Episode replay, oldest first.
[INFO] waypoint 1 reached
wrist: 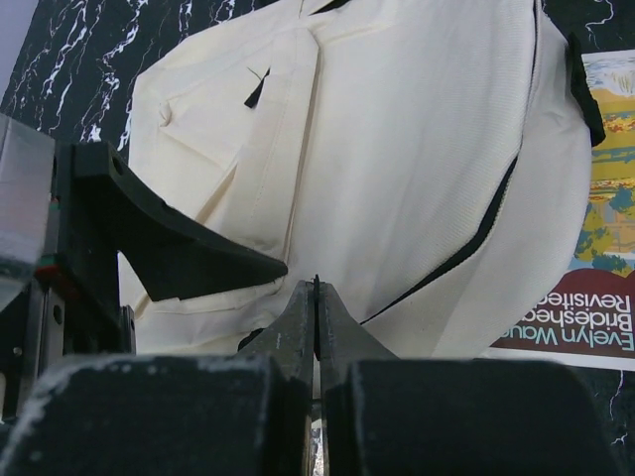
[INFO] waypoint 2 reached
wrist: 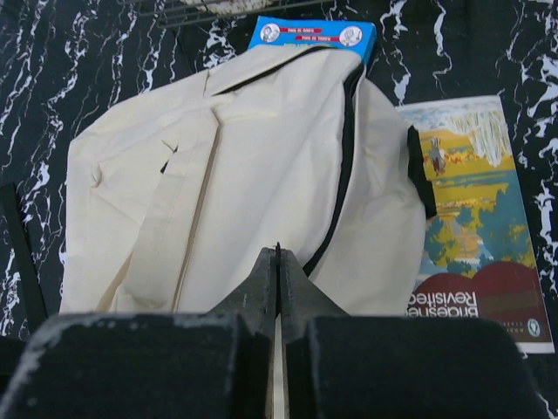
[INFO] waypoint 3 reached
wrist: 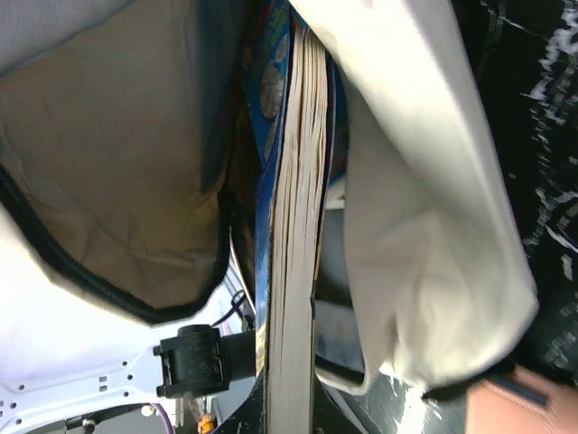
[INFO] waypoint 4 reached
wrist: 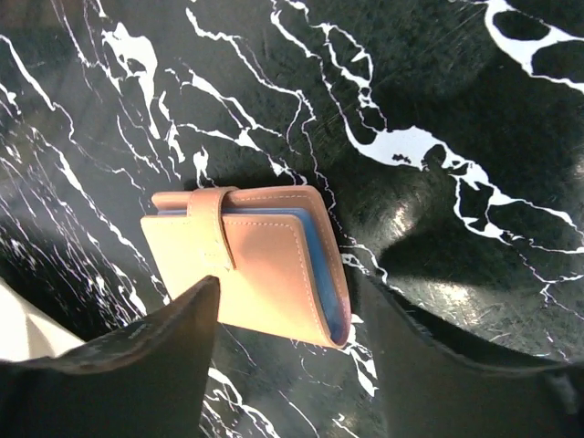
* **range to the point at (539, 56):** 9.8 centimetres
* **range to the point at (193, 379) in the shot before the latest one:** 46.3 centimetres
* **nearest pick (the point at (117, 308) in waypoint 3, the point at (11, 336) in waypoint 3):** The point at (117, 308) in waypoint 3
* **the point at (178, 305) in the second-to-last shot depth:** 26.6 centimetres
